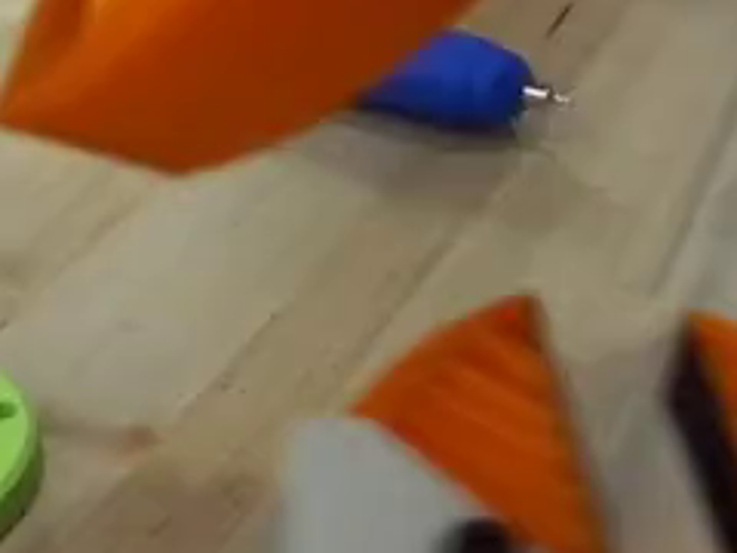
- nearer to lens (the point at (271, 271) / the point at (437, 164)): the point at (271, 271)
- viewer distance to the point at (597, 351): 44.1 centimetres
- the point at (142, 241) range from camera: 49.1 centimetres
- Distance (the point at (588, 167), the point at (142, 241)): 21.8 centimetres
